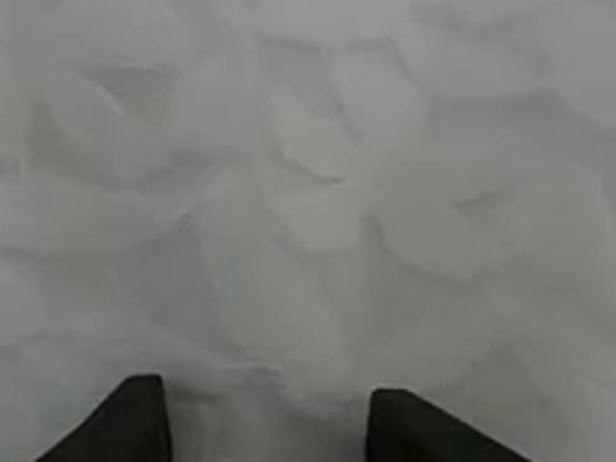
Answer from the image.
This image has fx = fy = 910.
Prompt: please estimate depth for pixel 275,15
Measure in cm.
Response: The depth is 11.6cm.

Prompt: How far is pixel 539,438 located from pixel 191,443 (cm)?
Response: Somewhere around 4.3cm.

Prompt: What distance separates pixel 418,175 from pixel 121,60 (cm)?
Response: About 3.9cm, straight-line.

Prompt: Compute the depth of pixel 121,60 in camera coordinates. Measure in cm.
Response: Estimated at 11.1cm.

Prompt: Estimate depth: pixel 340,29. Measure in cm.
Response: About 11.6cm.

